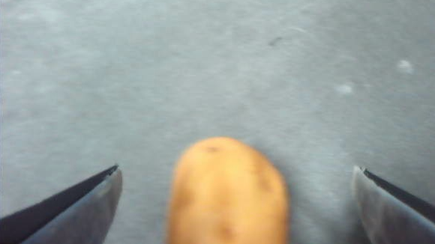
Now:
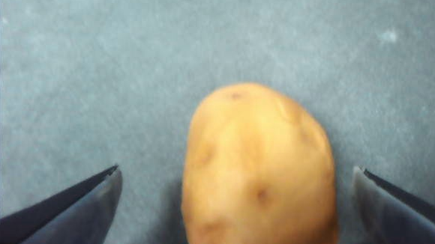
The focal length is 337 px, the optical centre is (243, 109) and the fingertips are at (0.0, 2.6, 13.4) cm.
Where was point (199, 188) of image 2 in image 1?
[182, 225]
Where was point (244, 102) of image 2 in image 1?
[218, 155]
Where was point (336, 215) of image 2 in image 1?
out of view
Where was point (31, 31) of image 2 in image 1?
[41, 82]
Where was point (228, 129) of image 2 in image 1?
[205, 178]
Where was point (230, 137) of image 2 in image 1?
[207, 185]
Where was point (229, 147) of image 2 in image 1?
[206, 193]
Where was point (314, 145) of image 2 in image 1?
[273, 190]
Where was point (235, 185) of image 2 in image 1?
[209, 224]
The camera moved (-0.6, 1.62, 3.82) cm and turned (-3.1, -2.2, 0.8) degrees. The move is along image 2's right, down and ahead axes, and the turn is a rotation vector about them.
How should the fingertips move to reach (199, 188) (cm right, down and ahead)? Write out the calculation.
Match in image 1: (182, 225)
Lens distortion: small, but the parallax is too slight for a reliable depth
Estimated depth ~ 11.6 cm
Right of the camera = (x - centre x) * depth / focal length = (199 - 243) * 11.6 / 337 = -1.5 cm
Down from the camera = (y - centre y) * depth / focal length = (188 - 109) * 11.6 / 337 = 2.7 cm
From the fingertips = (right, down, depth) - fingertips = (-1.5, 2.7, 11.6) - (0.0, 2.6, 13.4) = (-1.5, 0.1, -1.8) cm
Between the fingers? yes
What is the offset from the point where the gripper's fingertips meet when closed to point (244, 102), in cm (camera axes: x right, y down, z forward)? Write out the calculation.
Match in image 1: (218, 155)
Lens distortion: small
With the camera's turn undone = (218, 155) rotated by (3.1, 2.2, -0.8) degrees = (232, 137)
Parallax in y = 137 - 102 = 35 px
Pixels from centre = 137 - 109 = 28 px
Depth = (focal length * move down - pixels from centre * move ahead) / parallax = (337 * 1.62 - 28 * 3.82) / 35 = (545.94 - 106.96) / 35 = 438.98 / 35 = 12.5 cm
Right of the camera = (x - centre x) * depth / focal length = (244 - 243) * 12.5 / 337 = 0.0 cm
Down from the camera = (y - centre y) * depth / focal length = (102 - 109) * 12.5 / 337 = -0.3 cm
From the fingertips = (right, down, depth) - fingertips = (0.0, -0.3, 12.5) - (0.0, 2.6, 13.4) = (0.0, -2.9, -0.9) cm
Between the fingers? no
